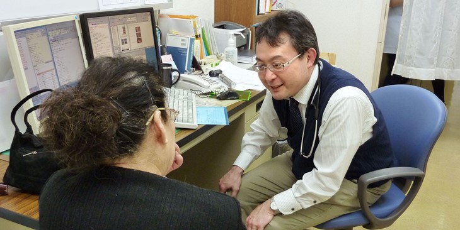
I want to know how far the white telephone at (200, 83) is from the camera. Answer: 235.1 cm.
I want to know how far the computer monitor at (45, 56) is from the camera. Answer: 187.0 cm.
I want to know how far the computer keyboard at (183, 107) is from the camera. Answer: 209.0 cm.
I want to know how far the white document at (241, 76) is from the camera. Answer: 254.1 cm.
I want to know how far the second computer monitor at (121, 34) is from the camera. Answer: 218.1 cm.
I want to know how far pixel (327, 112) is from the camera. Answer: 180.6 cm.
